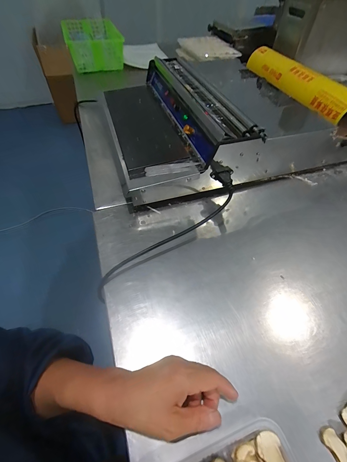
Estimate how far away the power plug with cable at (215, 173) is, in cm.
40.3
